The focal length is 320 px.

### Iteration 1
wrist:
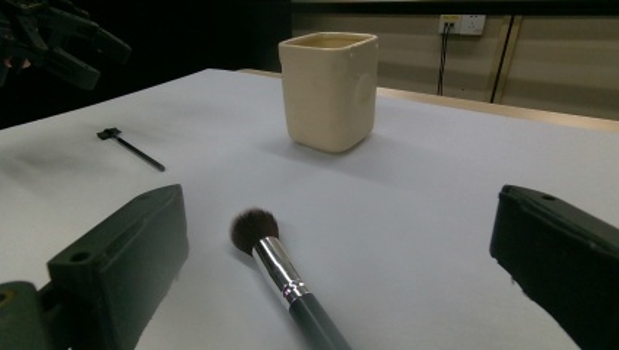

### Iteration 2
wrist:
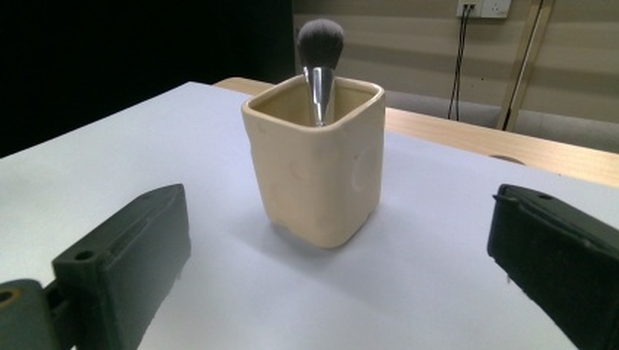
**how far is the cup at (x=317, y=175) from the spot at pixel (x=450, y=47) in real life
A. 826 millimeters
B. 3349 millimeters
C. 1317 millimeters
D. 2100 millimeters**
C. 1317 millimeters

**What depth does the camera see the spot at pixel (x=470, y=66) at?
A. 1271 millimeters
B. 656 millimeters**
A. 1271 millimeters

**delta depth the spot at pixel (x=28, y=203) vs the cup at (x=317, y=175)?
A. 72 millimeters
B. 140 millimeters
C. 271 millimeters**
B. 140 millimeters

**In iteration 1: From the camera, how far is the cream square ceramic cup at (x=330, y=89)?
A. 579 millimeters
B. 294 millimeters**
B. 294 millimeters

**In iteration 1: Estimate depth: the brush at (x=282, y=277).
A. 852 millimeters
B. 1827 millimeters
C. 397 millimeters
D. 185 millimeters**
D. 185 millimeters

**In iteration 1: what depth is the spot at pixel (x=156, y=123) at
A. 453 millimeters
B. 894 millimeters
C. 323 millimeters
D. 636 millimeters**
A. 453 millimeters

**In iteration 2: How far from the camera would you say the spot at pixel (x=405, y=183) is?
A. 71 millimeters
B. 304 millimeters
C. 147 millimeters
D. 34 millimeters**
B. 304 millimeters

